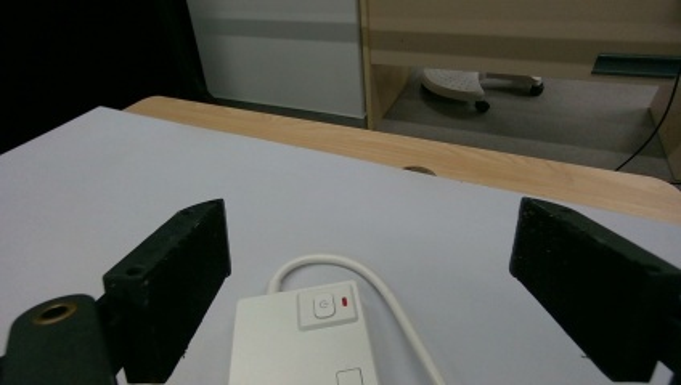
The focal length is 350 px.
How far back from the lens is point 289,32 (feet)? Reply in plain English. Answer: 5.0 ft from the camera.
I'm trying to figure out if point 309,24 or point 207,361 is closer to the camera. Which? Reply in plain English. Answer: point 207,361
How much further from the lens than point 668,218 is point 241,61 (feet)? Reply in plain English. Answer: Looks like 4.6 ft.
